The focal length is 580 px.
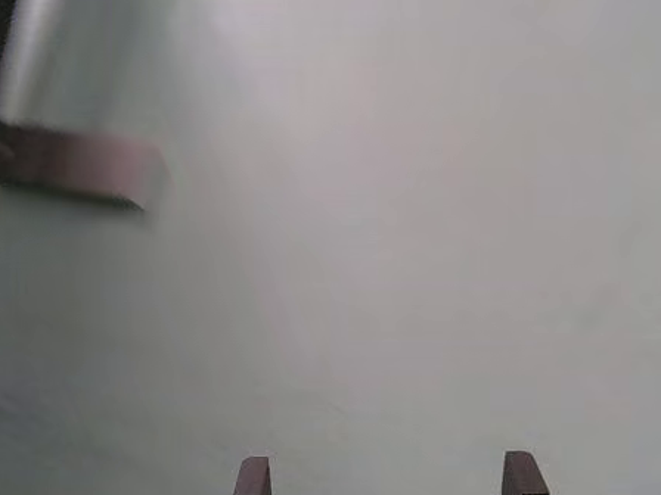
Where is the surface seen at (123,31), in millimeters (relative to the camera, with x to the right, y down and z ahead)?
(-310, -324, 882)

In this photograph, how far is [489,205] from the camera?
2.304ft

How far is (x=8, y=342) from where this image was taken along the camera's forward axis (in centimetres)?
81.7

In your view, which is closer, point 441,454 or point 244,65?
point 441,454

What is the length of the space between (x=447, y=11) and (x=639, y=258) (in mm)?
400

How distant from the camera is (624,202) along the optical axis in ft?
2.195

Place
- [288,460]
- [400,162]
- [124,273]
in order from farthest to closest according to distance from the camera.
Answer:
[124,273] → [400,162] → [288,460]

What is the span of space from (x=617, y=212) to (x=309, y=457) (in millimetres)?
463

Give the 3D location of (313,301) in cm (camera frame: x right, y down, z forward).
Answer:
(-2.1, 6.7, 72.7)

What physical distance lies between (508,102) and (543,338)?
295mm

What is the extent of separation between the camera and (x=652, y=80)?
69.2 centimetres

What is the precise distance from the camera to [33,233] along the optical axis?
0.849 m

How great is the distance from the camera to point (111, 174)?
785 mm

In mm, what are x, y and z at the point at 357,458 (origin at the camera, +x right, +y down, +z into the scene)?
(32, 247, 670)

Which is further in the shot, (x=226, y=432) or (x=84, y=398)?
(x=84, y=398)

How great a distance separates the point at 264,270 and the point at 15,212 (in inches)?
15.91

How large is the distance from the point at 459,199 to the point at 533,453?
1.002 ft

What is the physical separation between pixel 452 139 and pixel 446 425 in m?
0.349

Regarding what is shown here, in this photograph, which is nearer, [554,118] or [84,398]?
[554,118]

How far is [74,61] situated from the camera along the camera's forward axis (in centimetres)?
88.8

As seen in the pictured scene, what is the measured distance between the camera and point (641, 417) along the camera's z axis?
613 mm

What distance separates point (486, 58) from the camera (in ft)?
2.442

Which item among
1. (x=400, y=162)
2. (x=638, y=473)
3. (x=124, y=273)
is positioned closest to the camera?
(x=638, y=473)
